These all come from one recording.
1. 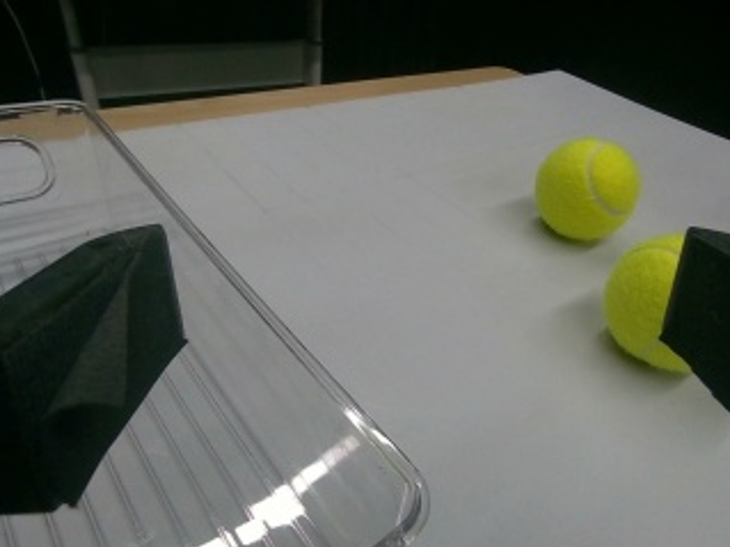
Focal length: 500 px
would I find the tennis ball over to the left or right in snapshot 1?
right
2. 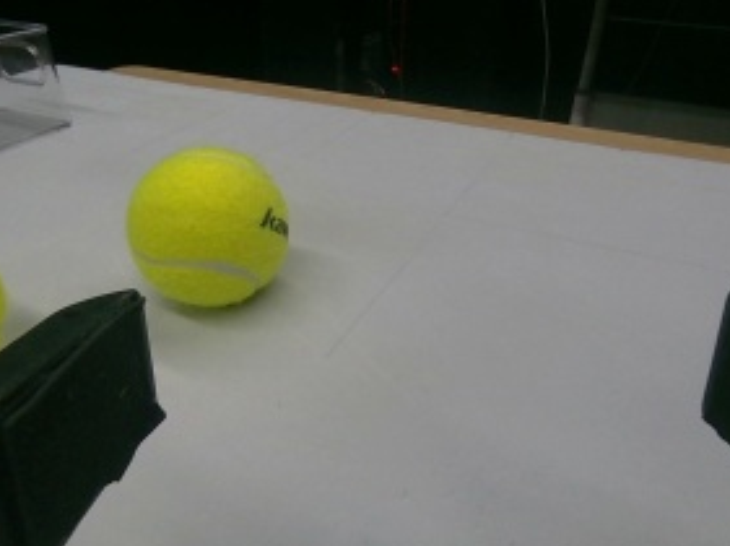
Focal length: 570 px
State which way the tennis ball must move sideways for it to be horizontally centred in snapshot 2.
right
